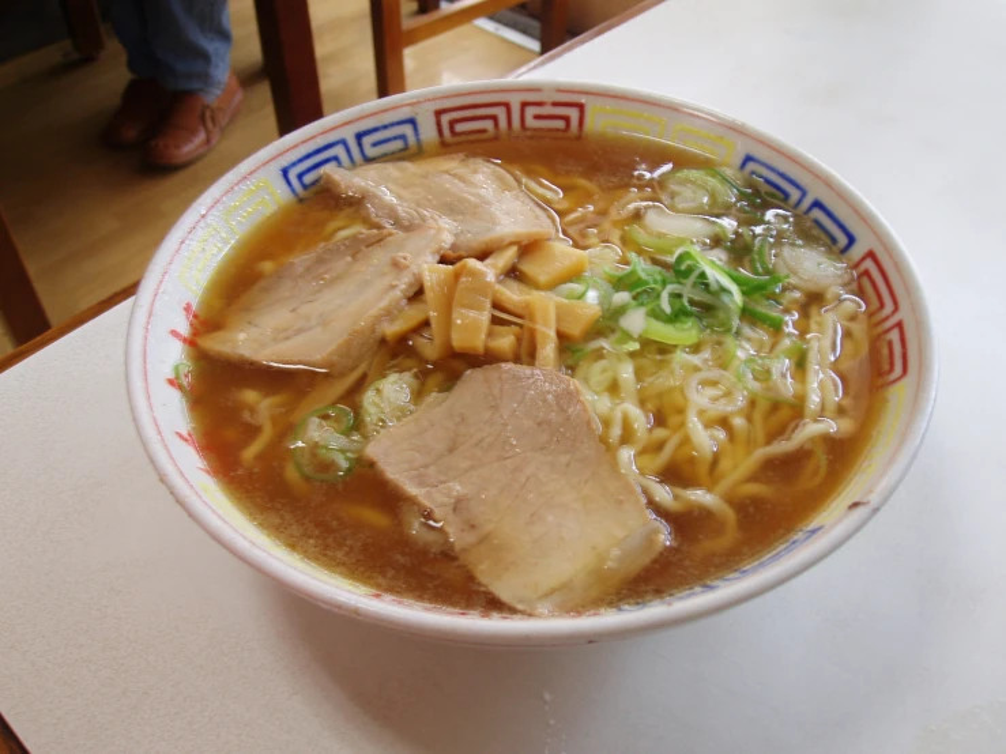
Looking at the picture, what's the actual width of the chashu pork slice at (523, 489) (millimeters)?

64 millimeters

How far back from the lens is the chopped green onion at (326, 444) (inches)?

12.0 inches

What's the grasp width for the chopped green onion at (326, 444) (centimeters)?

1.7 centimeters

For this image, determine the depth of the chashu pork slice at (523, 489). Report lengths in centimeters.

28.4 centimeters

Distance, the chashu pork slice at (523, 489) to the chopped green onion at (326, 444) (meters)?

0.055 meters

